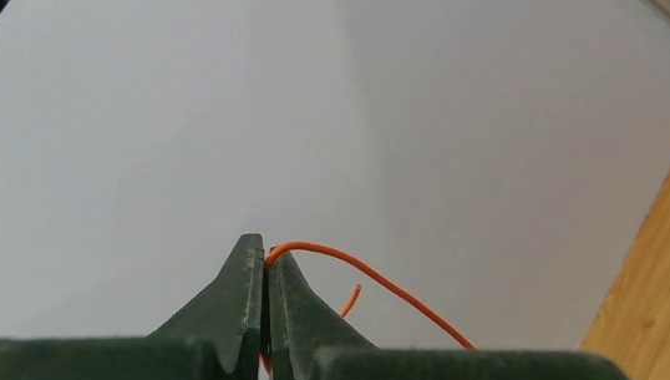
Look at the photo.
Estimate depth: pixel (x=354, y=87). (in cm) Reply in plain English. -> From the viewpoint of this photo, pixel (x=354, y=87) is 74.6 cm away.
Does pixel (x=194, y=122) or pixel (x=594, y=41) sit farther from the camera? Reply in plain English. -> Of pixel (x=194, y=122) and pixel (x=594, y=41), the more remote from the camera is pixel (x=594, y=41).
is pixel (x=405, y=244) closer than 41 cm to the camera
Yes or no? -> No.
